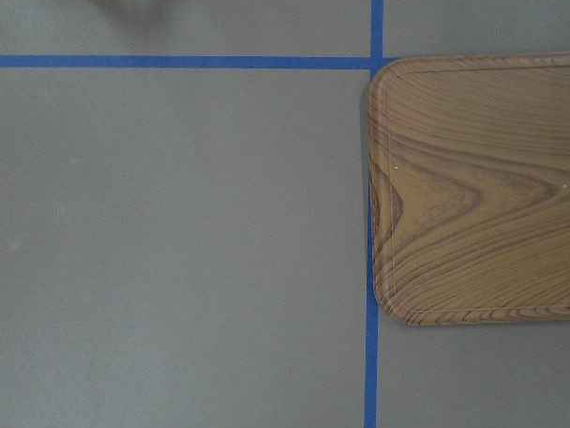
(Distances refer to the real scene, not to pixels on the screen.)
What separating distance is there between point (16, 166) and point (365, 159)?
294mm

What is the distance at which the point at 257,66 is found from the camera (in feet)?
1.20

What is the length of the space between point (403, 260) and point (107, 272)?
24.7 cm

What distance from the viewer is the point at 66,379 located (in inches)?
14.56

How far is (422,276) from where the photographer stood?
351mm

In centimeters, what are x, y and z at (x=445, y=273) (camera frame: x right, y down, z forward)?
(12.9, 4.8, 35.1)

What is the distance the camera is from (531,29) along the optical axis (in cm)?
35.9

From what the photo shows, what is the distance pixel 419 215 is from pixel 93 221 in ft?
0.89

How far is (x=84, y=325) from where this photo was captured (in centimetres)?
36.9

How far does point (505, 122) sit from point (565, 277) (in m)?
0.13

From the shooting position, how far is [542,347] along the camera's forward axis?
1.182ft

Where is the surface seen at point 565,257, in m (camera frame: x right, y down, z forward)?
(0.225, 0.035, 0.348)

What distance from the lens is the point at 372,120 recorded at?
35.4 centimetres

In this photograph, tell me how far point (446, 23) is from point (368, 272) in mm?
215

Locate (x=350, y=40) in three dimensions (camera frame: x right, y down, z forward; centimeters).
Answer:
(5.4, -14.3, 36.3)

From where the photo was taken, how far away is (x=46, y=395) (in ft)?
1.21

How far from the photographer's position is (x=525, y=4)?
0.36 m

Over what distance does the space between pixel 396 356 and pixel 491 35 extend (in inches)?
10.91
